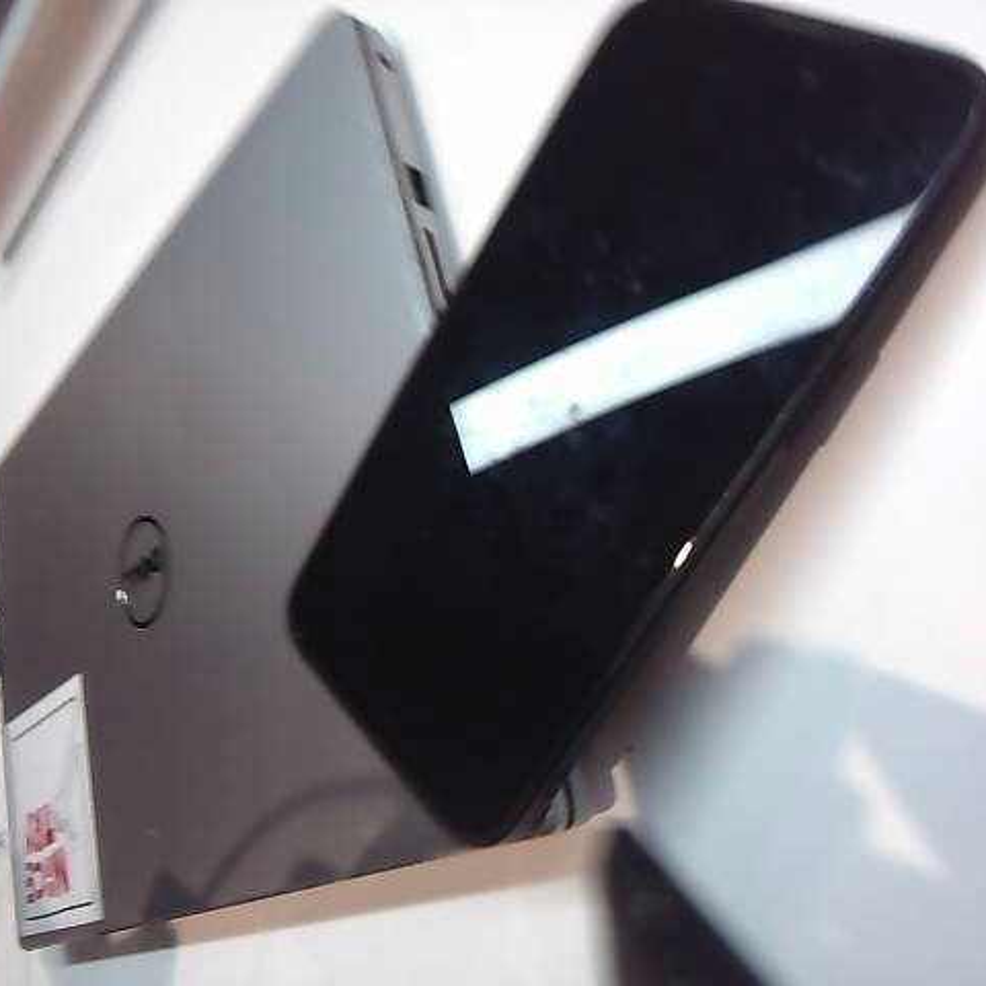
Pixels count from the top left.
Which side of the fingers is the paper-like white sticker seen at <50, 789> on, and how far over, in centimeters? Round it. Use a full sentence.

The lateral move that lines the hand up with the paper-like white sticker seen at <50, 789> is 13 centimeters to the left.

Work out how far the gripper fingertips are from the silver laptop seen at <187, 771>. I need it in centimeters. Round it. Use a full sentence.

Right now, the silver laptop seen at <187, 771> is 22 centimeters from the gripper tips.

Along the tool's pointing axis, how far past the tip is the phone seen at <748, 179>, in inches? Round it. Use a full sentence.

Looking down the gripper's axis, the fingertips are behind the phone seen at <748, 179> by 4 inches.

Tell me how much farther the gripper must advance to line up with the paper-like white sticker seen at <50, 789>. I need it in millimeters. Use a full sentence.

Ignoring sideways offset, the paper-like white sticker seen at <50, 789> is ahead of the fingertips along the tool axis by 201 millimeters.

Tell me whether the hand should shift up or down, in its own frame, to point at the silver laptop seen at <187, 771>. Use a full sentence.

To aim directly at the silver laptop seen at <187, 771>, the end effector must shift, in its own frame, down.

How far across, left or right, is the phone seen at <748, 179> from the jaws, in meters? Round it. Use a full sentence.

The horizontal offset in the image from the tool tip to the phone seen at <748, 179> is 0.07 meters to the right.

